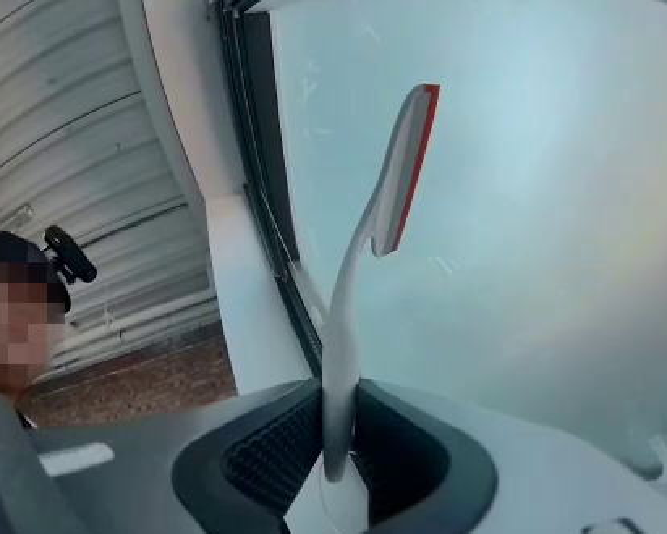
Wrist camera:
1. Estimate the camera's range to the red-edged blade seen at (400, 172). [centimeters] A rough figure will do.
approx. 10 cm
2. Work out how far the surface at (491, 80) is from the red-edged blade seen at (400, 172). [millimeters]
approx. 73 mm
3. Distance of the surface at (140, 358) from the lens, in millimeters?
approx. 1695 mm
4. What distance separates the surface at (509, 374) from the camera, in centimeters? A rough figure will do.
approx. 14 cm
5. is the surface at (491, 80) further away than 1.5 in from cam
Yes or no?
yes
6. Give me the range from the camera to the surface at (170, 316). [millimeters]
approx. 1657 mm
